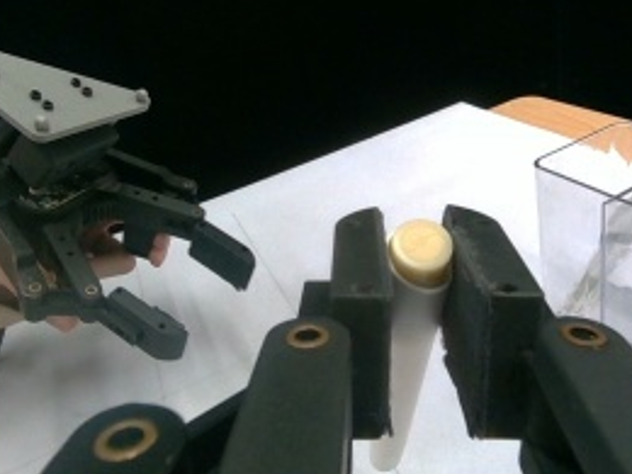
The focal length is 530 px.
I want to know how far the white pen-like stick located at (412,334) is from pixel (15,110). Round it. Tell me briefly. Straight line: 22 cm.
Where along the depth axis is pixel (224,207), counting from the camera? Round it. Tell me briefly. Somewhere near 53 cm.
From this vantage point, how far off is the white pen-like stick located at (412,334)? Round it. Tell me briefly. Around 10 cm.
